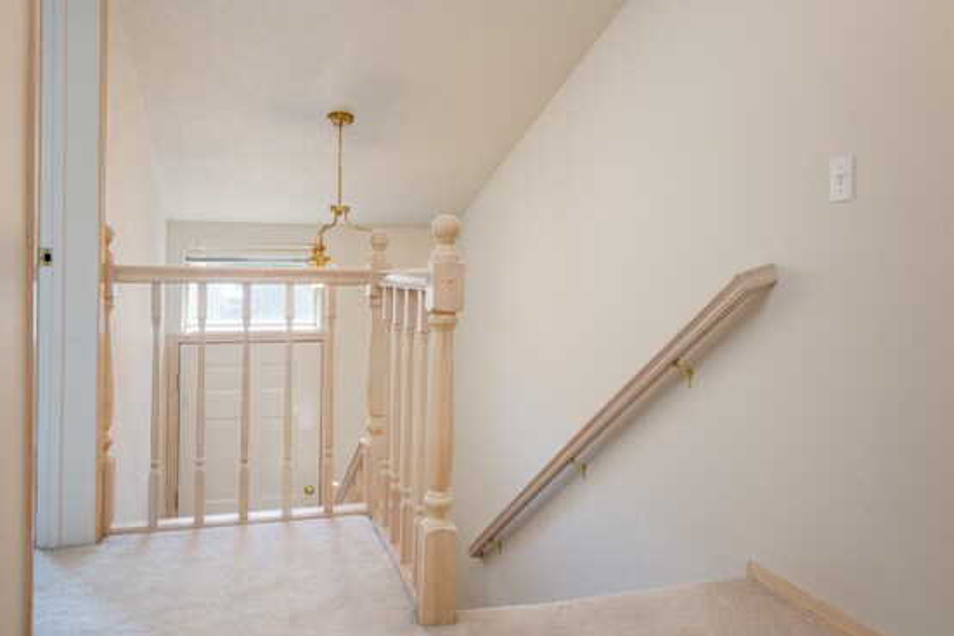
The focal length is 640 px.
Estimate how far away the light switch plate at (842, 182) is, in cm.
163.9
